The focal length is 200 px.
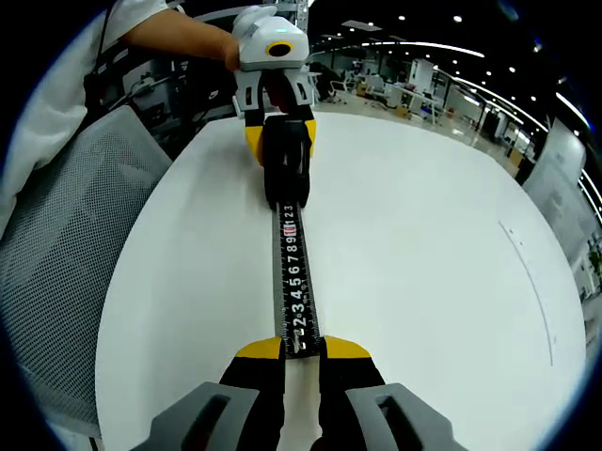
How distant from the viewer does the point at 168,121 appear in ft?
2.911

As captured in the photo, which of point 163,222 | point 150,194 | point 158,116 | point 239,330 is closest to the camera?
point 239,330

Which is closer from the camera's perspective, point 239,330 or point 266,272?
point 239,330

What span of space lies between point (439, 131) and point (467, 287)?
423.0 centimetres

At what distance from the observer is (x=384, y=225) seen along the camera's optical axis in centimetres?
19.7

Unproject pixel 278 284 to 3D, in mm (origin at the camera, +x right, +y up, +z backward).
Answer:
(-19, -36, -151)

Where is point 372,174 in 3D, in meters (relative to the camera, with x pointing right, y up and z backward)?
(0.101, 0.094, -0.271)

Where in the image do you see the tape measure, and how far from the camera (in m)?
[285, 156], 0.182 m

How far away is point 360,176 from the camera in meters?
0.266

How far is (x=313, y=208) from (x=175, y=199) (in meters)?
0.186

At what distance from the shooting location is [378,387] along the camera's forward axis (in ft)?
0.169

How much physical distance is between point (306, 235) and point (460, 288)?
167mm

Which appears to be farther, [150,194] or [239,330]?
[150,194]

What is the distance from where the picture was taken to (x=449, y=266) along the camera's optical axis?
164mm

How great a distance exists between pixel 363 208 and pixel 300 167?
3.34 inches

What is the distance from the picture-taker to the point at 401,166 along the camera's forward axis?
29.4 centimetres

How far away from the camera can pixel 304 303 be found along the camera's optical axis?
13.5cm

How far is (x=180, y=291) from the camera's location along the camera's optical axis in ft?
0.461
